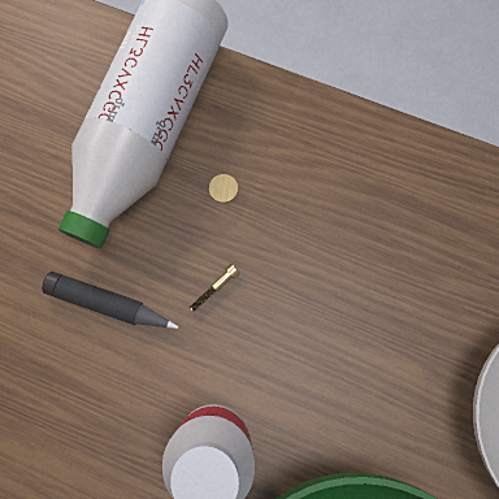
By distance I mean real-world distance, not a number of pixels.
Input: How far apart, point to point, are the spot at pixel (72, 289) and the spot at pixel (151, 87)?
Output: 13.8 centimeters
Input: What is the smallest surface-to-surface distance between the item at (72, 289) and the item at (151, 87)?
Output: 2.5 centimeters
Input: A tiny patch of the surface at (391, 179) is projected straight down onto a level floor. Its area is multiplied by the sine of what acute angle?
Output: 90 degrees
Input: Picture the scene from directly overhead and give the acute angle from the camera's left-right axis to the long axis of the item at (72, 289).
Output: 18 degrees
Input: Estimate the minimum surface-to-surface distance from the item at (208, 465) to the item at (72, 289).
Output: 5.2 centimeters
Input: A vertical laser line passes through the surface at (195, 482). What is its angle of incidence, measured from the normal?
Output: 0 degrees
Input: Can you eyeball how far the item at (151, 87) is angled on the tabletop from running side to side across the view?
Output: 68 degrees
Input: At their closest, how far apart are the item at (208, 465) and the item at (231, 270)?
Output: 6.0 centimeters
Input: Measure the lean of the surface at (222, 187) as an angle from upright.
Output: 90 degrees
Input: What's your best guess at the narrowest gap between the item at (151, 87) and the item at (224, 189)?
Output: 3.4 centimeters
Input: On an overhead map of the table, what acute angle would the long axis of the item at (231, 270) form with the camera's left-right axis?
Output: 43 degrees
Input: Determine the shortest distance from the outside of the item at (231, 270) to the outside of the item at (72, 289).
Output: 1.4 centimeters
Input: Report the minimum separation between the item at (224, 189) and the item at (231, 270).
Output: 4.4 centimeters
